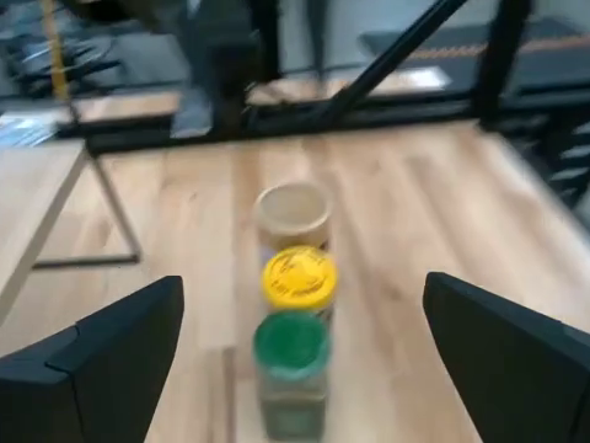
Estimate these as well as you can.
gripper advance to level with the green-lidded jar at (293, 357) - 3.3 in
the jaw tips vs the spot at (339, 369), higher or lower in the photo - Higher
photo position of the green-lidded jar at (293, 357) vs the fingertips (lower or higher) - Lower
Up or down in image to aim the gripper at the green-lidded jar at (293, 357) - Down
